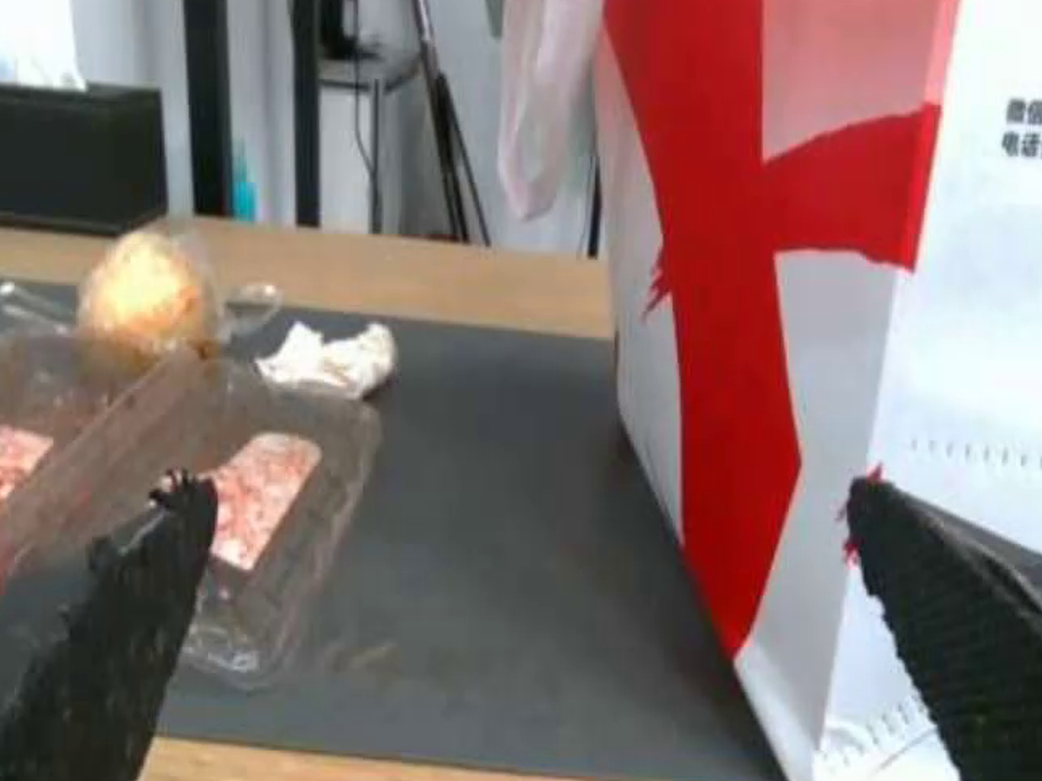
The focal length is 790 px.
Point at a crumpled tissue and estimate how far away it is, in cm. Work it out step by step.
Pixel: (333, 357)
Endpoints: (257, 359), (394, 362)
Apparent size = √((394 - 257)² + (362 - 359)²) = 137 px
True size ≈ 9.3 cm
Depth = focal length · true size / apparent size = 790 · 9.3 / 137 = 53.6 cm
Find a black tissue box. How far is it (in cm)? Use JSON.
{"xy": [29, 149], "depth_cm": 72.9}
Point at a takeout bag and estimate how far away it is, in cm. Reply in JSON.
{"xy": [933, 294], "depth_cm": 22.5}
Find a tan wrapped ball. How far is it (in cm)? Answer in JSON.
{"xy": [145, 294], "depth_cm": 48.4}
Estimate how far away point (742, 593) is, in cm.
28.9
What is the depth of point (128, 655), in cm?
9.9
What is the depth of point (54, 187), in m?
0.742
